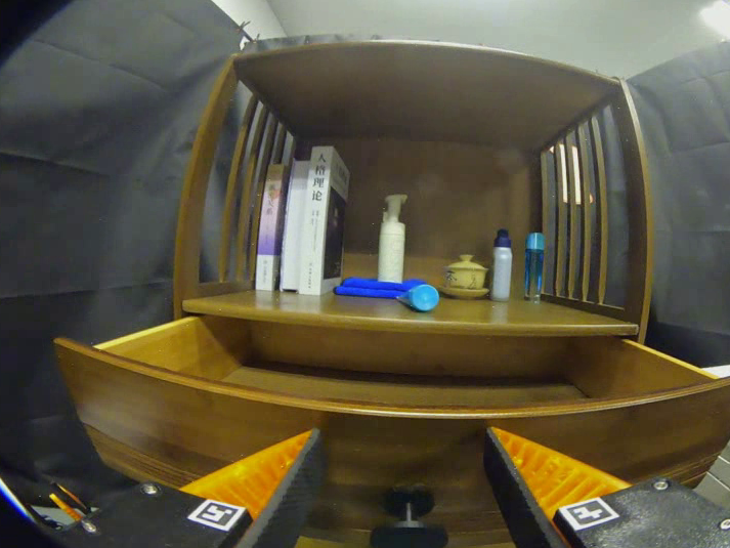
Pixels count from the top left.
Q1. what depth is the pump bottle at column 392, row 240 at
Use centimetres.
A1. approximately 55.4 cm

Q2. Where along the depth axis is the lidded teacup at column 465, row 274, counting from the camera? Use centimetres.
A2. approximately 52.7 cm

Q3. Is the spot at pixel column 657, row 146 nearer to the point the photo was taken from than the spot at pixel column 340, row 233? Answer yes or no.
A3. no

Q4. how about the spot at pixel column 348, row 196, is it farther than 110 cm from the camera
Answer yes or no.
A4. no

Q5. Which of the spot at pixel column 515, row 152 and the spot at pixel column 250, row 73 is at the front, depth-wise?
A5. the spot at pixel column 250, row 73

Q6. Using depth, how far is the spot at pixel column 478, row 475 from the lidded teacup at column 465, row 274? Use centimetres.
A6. approximately 42.5 cm

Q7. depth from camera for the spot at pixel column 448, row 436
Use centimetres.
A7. approximately 13.6 cm

